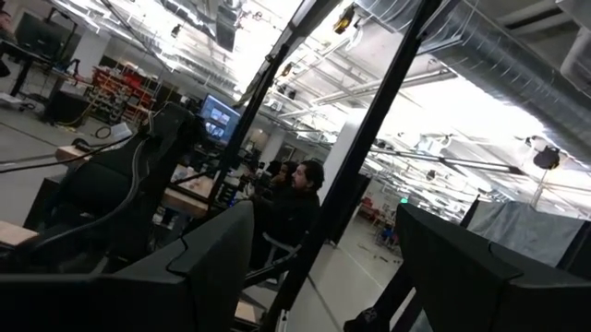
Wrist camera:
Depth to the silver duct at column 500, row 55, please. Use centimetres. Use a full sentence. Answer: The camera is separated from the silver duct at column 500, row 55 by 240.4 centimetres.
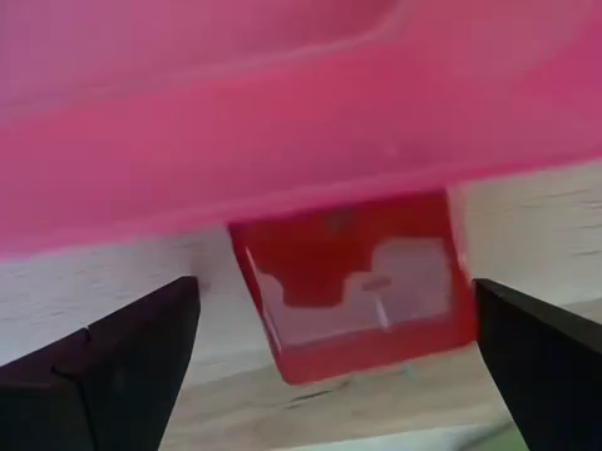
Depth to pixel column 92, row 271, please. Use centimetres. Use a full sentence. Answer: The camera is separated from pixel column 92, row 271 by 11.0 centimetres.
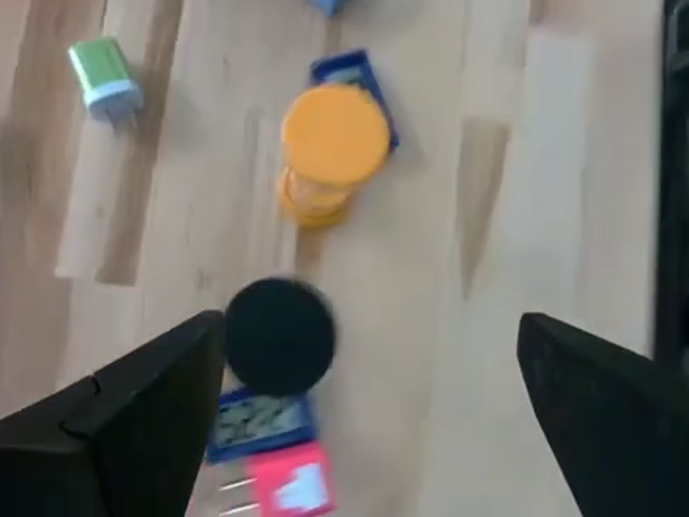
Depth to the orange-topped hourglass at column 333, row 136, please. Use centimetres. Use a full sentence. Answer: The camera is separated from the orange-topped hourglass at column 333, row 136 by 20.9 centimetres.
